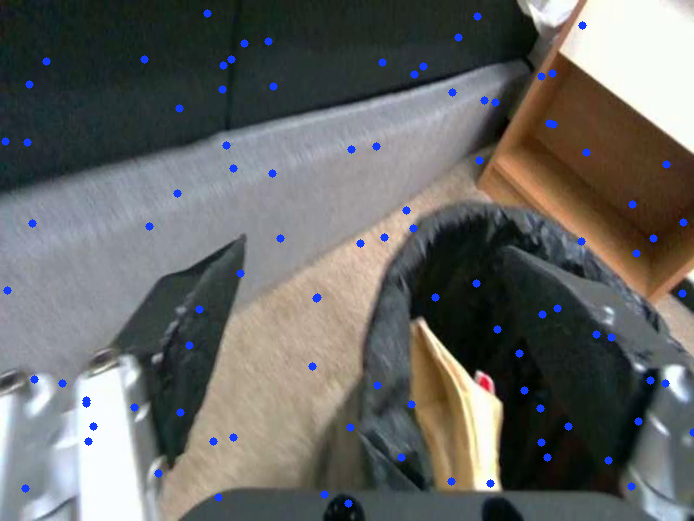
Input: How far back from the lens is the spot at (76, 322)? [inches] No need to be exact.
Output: 11
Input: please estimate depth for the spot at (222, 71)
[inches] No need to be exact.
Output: 11
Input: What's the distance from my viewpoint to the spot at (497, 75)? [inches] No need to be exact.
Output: 30
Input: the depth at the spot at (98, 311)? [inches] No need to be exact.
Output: 11
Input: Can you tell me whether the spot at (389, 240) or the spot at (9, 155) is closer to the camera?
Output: spot at (9, 155)
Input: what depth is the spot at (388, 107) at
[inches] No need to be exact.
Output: 19
